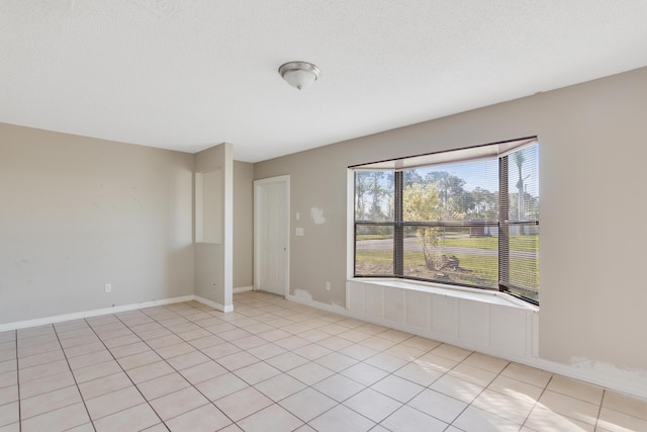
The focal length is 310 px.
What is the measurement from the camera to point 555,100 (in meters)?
2.76

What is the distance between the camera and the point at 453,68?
2.37 metres

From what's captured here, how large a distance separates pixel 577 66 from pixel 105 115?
175 inches

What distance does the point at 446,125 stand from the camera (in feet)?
11.4

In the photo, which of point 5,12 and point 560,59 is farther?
point 560,59

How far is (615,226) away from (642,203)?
9.0 inches

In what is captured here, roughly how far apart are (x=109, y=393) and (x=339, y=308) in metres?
2.86

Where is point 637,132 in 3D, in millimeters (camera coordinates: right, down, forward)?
(2389, -639, 2391)

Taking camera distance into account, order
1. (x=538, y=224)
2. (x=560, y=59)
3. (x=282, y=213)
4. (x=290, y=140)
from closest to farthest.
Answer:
(x=560, y=59) → (x=538, y=224) → (x=290, y=140) → (x=282, y=213)

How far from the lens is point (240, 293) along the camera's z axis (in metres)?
5.79

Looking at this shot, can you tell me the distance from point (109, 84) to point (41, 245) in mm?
2692

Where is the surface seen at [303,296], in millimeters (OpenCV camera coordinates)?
(-323, 1325, 5145)

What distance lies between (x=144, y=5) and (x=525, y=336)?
3.83 m

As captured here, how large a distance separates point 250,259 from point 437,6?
521 cm

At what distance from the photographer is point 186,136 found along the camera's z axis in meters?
4.29

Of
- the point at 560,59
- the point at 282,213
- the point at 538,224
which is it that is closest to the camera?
the point at 560,59

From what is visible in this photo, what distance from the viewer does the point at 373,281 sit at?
426cm

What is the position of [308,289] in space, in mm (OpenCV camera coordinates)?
(-236, 1188, 5059)

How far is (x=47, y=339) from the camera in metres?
3.52

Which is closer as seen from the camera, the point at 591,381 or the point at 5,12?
the point at 5,12

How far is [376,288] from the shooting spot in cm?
414

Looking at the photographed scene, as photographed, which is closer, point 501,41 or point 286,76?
point 501,41

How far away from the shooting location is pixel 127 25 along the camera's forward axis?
1865 millimetres
